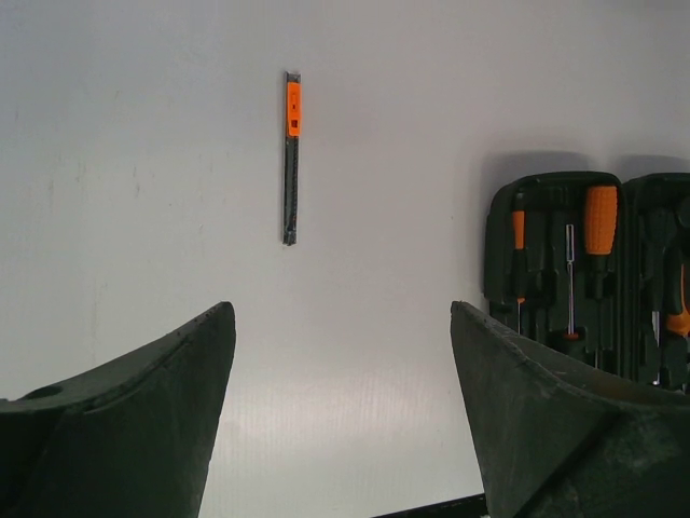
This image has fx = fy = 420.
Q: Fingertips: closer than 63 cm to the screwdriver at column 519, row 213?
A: yes
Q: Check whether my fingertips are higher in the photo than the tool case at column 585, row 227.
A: no
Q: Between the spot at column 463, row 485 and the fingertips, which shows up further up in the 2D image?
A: the fingertips
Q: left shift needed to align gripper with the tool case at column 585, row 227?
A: no
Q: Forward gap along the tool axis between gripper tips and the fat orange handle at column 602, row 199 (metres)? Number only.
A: 0.202
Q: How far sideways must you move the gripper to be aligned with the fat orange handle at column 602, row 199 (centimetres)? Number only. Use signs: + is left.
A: -23.5
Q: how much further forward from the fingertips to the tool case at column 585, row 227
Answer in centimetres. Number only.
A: 19.0
